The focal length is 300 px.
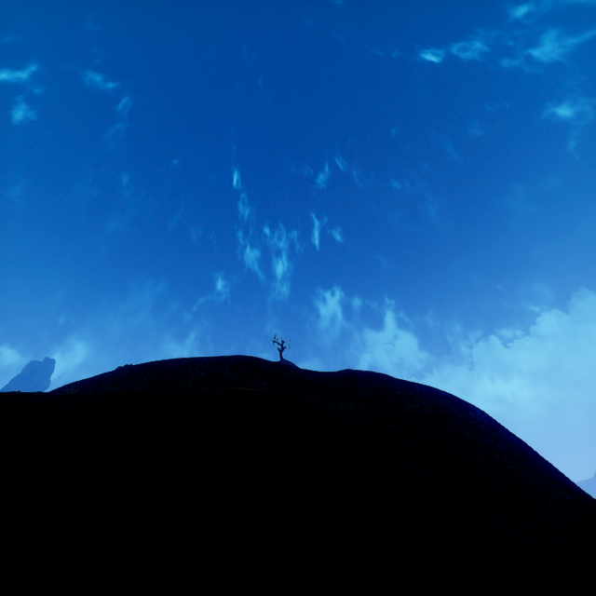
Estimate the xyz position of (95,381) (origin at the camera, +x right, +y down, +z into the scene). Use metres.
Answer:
(-4.49, 1.85, 6.60)

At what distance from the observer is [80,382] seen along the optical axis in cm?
696

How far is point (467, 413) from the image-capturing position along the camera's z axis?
4922mm

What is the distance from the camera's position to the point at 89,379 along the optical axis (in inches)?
272

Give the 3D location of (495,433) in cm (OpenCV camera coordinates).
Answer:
(302, 207, 455)

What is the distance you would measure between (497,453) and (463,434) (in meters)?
0.44

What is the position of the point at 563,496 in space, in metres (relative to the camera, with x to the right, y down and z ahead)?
(3.25, 2.43, 3.64)

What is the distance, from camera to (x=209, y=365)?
7367 millimetres

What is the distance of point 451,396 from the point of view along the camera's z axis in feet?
18.5

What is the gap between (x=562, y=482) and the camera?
398 centimetres

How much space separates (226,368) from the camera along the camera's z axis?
7.22 metres

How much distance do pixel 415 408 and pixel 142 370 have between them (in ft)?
19.1

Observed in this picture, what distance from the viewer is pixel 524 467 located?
3936 millimetres

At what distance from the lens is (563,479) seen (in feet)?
13.5
